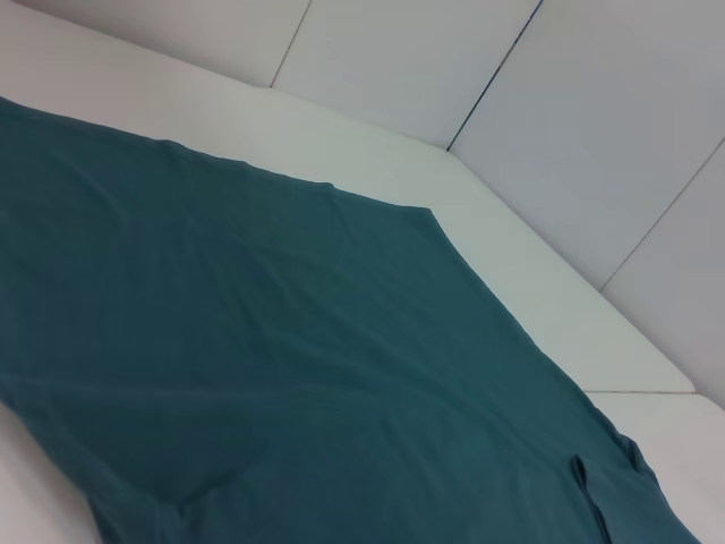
Q1. More than 70 cm between the camera and point (x=114, y=419)?
A1. No

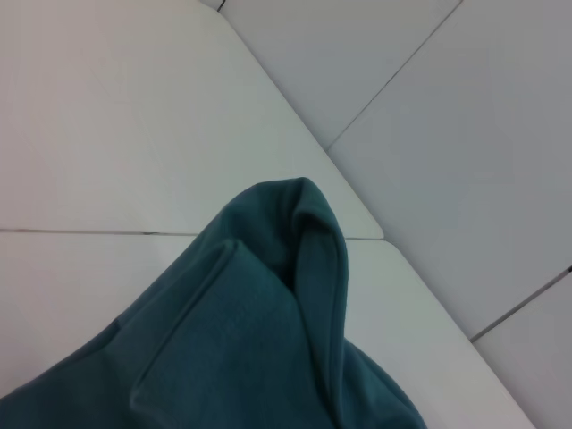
Q2. More than 50 cm between the camera and point (x=355, y=190)?
A2. Yes

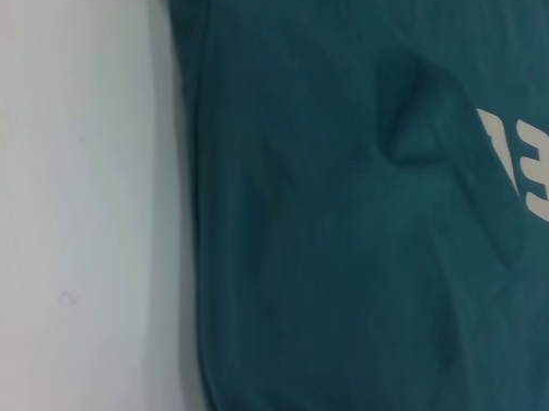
Q3. More than 70 cm between the camera and point (x=399, y=10)?
A3. No

